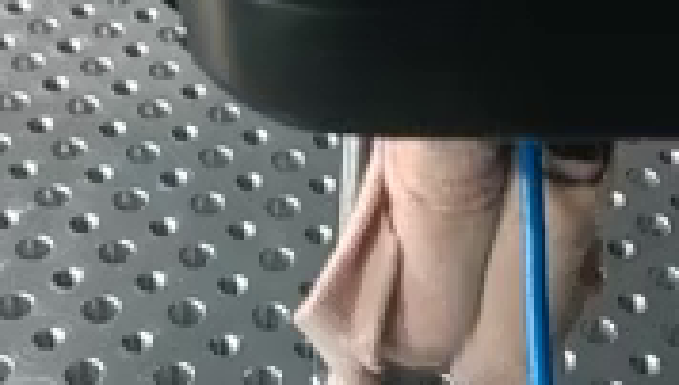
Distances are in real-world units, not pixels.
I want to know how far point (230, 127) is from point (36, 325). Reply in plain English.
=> In the real scene, point (230, 127) and point (36, 325) are separated by 8.9 centimetres, point to point.
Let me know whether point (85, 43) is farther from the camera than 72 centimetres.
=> no
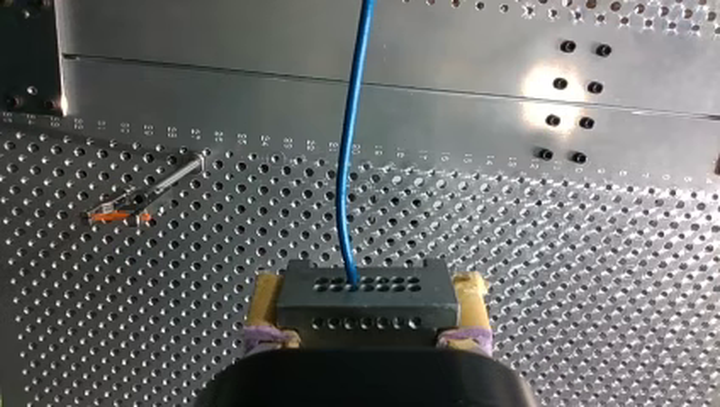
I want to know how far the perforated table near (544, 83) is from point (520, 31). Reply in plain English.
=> In the real scene, the perforated table near (544, 83) and point (520, 31) are separated by 4.9 centimetres, point to point.
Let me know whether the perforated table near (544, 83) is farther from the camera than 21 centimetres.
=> yes
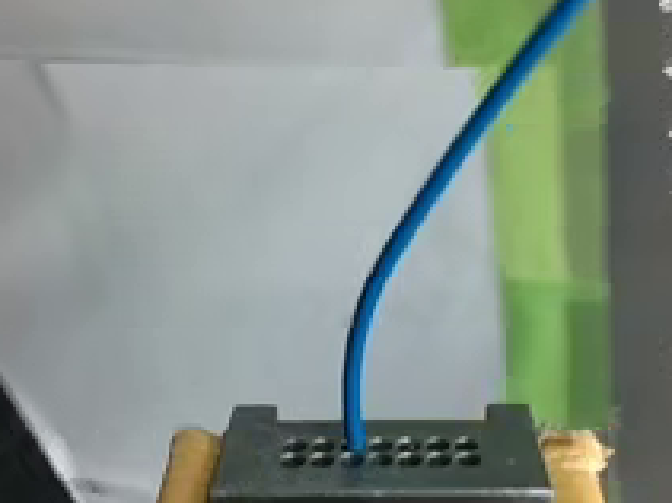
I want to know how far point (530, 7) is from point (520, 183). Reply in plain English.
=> In the real scene, point (530, 7) and point (520, 183) are separated by 5.8 centimetres, point to point.
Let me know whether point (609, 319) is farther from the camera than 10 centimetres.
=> yes
